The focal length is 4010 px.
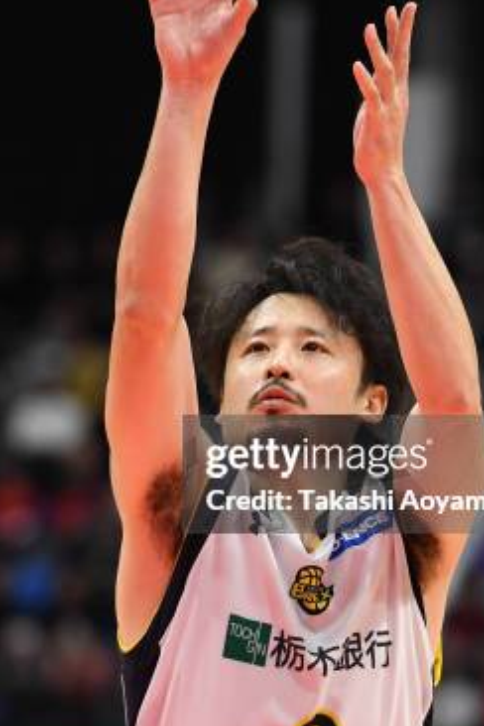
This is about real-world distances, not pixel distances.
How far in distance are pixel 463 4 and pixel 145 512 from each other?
25063 millimetres

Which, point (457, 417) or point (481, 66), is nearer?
point (457, 417)

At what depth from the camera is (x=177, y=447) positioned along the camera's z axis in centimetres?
703

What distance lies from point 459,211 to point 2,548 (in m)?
7.79

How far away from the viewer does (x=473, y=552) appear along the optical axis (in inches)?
786

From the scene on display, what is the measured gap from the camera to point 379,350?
24.7 feet

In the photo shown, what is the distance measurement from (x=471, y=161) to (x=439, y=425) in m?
26.0

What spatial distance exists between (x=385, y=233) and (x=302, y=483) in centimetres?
49

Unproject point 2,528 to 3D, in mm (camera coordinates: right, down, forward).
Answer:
(-1464, 1014, 24627)

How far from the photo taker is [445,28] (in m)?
31.4

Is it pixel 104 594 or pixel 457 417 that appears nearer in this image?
pixel 457 417

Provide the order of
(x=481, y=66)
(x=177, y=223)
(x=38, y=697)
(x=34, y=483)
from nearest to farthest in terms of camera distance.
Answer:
(x=177, y=223), (x=38, y=697), (x=34, y=483), (x=481, y=66)

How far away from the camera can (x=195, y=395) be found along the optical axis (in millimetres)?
7337

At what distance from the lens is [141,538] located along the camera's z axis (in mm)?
7007

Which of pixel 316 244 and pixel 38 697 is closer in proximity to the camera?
pixel 316 244

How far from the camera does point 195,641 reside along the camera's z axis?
7022 mm

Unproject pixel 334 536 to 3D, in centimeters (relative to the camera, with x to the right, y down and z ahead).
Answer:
(17, 31, 721)

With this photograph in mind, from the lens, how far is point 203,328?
7.65 meters

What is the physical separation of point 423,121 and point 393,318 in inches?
945

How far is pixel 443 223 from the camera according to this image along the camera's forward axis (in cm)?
2982

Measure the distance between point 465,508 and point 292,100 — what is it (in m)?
29.1

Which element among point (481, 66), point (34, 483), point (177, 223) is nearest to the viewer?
point (177, 223)

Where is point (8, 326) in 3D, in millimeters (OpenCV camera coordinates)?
(-1771, -279, 30514)
